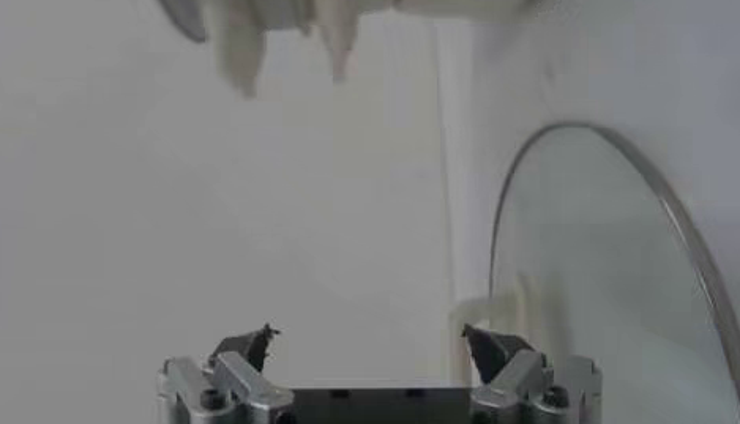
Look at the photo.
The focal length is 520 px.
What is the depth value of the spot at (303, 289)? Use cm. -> 57.2
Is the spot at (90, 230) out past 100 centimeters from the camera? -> no
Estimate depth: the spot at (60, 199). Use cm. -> 55.6
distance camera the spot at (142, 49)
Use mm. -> 588
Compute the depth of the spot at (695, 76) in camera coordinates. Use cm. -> 20.1
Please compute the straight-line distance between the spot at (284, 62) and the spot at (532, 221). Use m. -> 0.366
